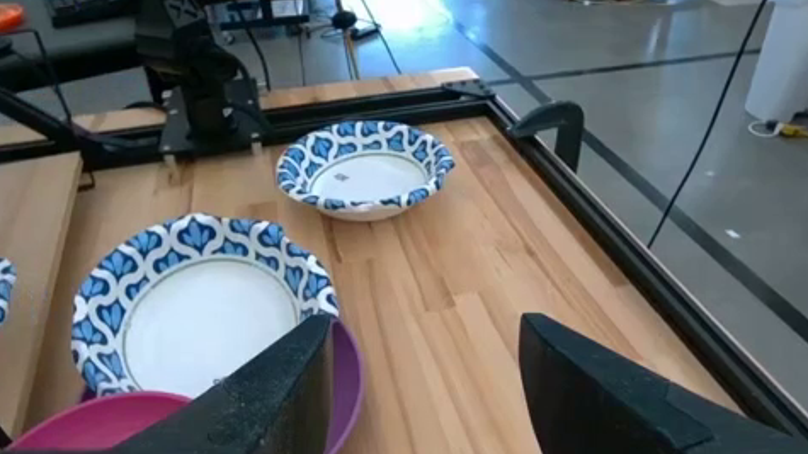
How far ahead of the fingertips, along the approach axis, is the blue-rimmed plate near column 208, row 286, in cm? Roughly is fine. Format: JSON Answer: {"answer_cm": 31}
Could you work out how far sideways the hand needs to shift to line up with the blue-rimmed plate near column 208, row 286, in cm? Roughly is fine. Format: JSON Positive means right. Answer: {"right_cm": -15}
